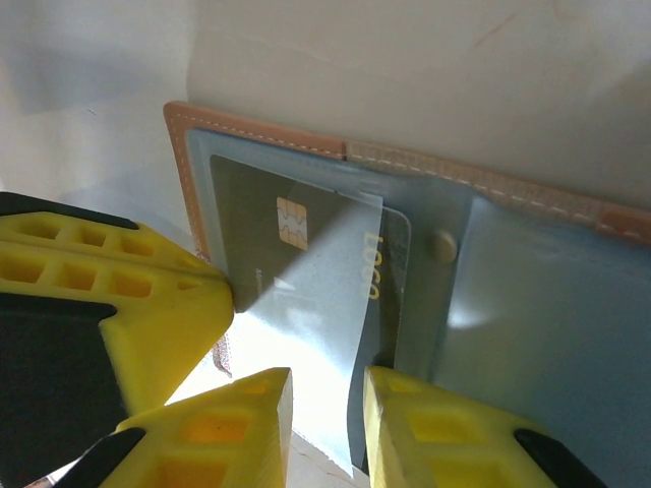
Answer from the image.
1. What's the length of the vector from the point at [281, 21] to the point at [533, 246] (inches)?
2.4 in
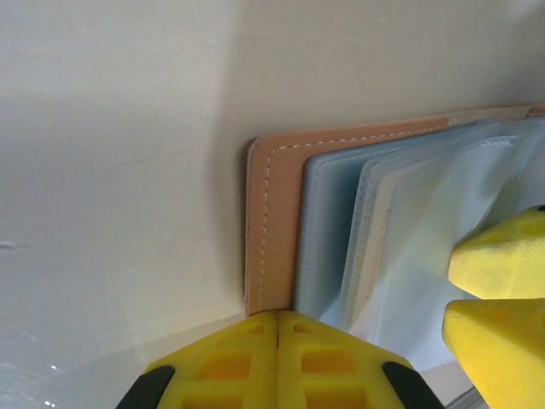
2. What's the length of the vector from the point at [414, 292] to the point at [404, 49] (inches)?
3.1 in
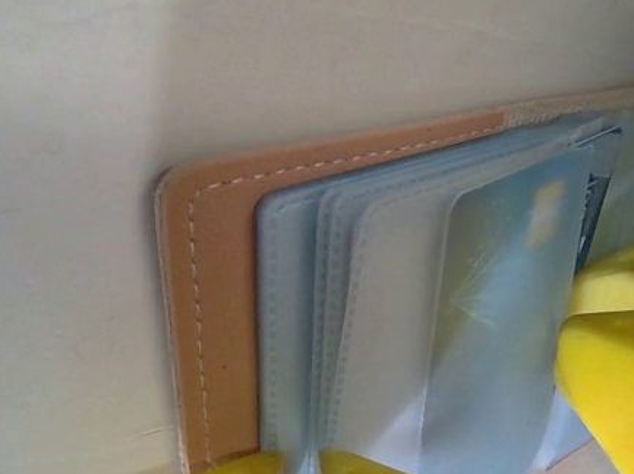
3. What's the length of the vector from the point at [338, 182] to the point at [255, 252] (inches)?
0.6 in
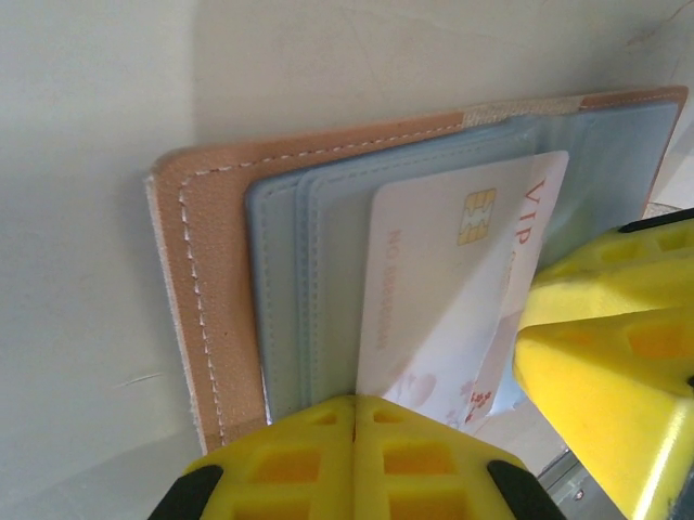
4. What's the length of the vector from the point at [261, 167] to the point at [633, 22] (inches)?
4.3 in
